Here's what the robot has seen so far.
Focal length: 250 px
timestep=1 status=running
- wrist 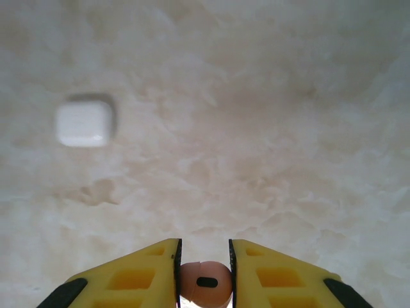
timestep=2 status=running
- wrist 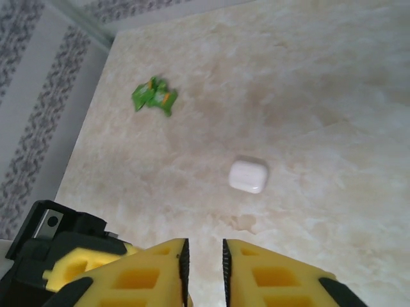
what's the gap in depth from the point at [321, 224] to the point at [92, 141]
The front-to-back separation from the point at [321, 224] back to the point at [92, 141] is 308 mm.

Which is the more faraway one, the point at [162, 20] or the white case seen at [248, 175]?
When the point at [162, 20] and the white case seen at [248, 175] are compared by camera distance, the farther is the point at [162, 20].

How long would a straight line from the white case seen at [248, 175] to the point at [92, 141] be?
The distance separating the white case seen at [248, 175] and the point at [92, 141] is roughly 441 mm.

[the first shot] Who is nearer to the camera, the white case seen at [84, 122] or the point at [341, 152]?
For the white case seen at [84, 122] versus the point at [341, 152], closer to the camera is the point at [341, 152].

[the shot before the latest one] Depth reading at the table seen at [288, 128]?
The camera is separated from the table seen at [288, 128] by 215 mm.

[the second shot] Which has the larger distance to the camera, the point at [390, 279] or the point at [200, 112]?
Looking at the point at [390, 279] and the point at [200, 112], the one further back is the point at [200, 112].

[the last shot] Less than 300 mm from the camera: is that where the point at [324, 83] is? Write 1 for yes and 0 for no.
0

